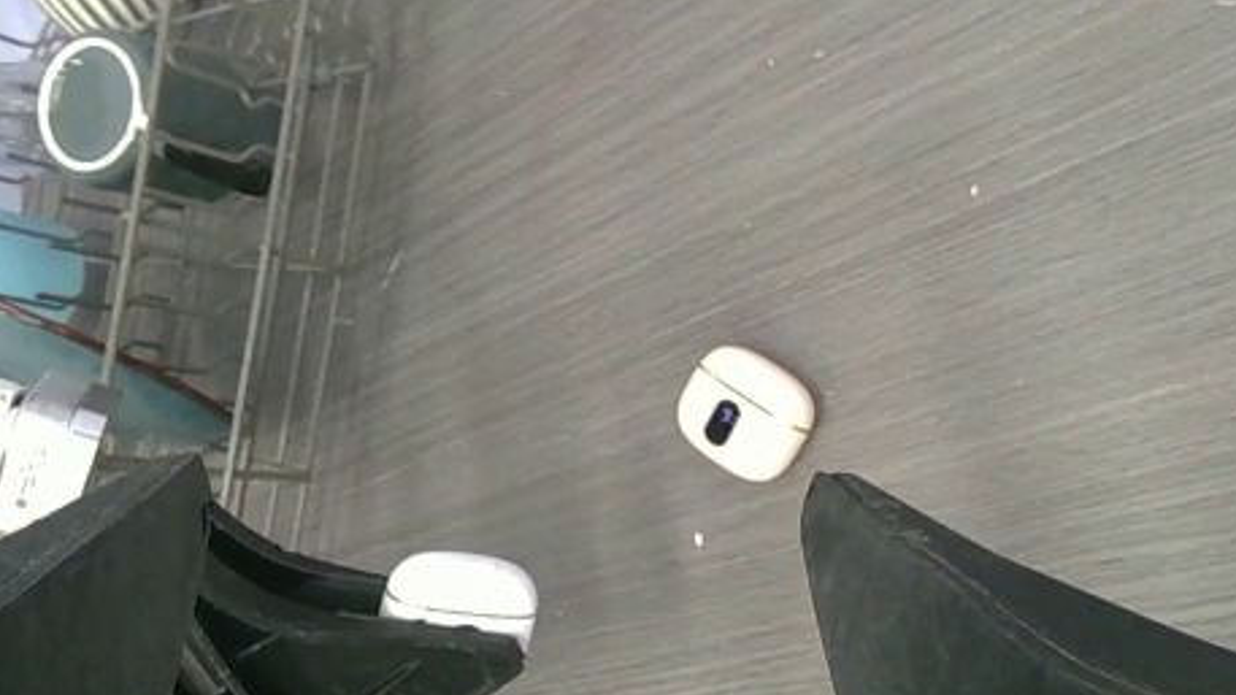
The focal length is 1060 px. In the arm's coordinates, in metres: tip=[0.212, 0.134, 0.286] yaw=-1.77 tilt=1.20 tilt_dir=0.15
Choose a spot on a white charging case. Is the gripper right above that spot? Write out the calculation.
White charging case: at (747, 412)
Spot straight below the gripper: (1052, 551)
Offset right in the image ≈ -0.098 m
Offset up in the image ≈ 0.054 m
Image right, in the arm's axes = (cos(yaw), sin(yaw)) = (cos(-1.77), sin(-1.77)) = (-0.198, -0.980)
Image up, in the arm's axes = (-sin(yaw), cos(yaw)) = (0.980, -0.198)
Move = offset right * image right + offset up * image up = -0.098 * (-0.198, -0.980) + 0.054 * (0.980, -0.198) = (0.072, 0.085) m
Goal = tip + move = (0.212, 0.134) + (0.072, 0.085) = (0.284, 0.219) m
Length of the move = sqrt(0.072^2 + 0.085^2) = 0.111 m
Lined up (within 0.02 m)? 0.111 >= 0.02, so no
